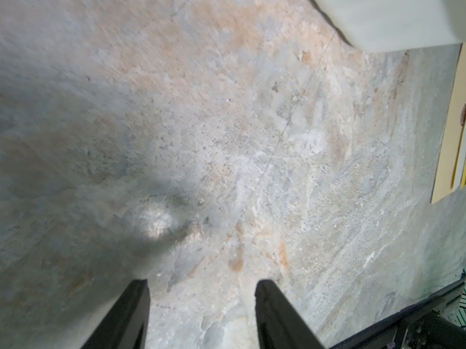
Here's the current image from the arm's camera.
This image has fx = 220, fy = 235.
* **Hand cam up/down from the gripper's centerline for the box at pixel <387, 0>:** up
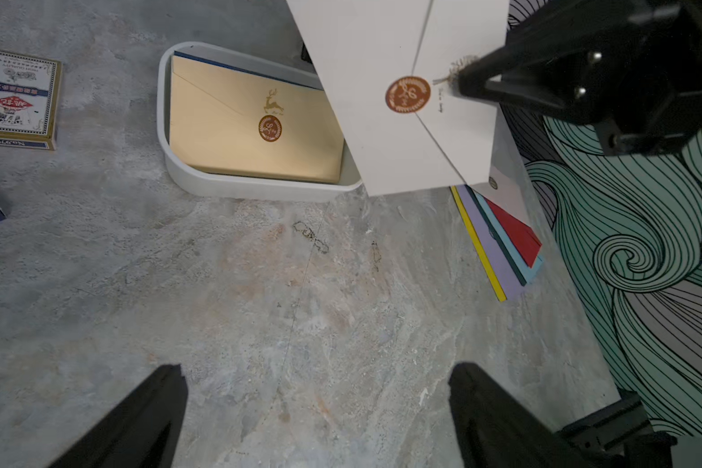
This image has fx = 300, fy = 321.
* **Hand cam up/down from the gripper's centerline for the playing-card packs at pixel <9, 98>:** up
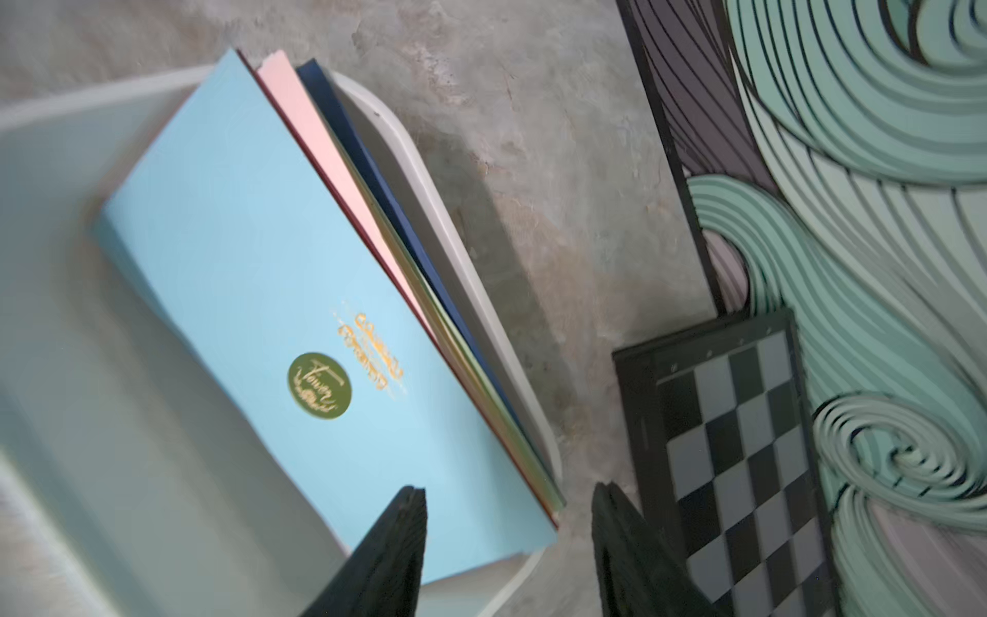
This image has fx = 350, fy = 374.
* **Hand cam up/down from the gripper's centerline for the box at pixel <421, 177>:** up
